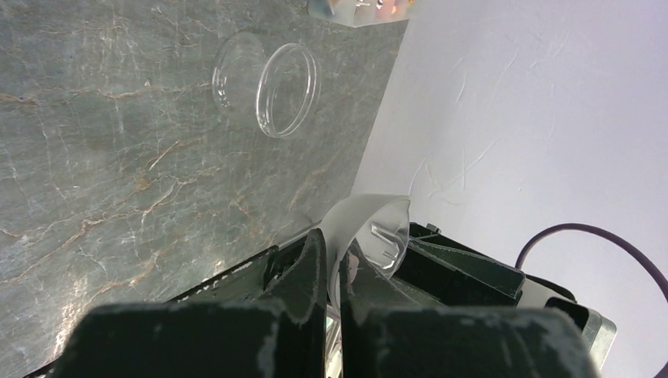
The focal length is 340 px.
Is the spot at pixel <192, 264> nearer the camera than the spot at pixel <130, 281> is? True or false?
false
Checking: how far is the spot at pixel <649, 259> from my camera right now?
Estimated at 0.705 m.
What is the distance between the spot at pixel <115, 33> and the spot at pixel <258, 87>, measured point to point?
approx 0.150 m
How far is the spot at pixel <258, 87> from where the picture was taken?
That's 0.342 m.
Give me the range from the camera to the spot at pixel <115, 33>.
The spot at pixel <115, 33> sits about 0.202 m away.
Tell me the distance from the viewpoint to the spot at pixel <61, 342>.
That's 0.247 m.
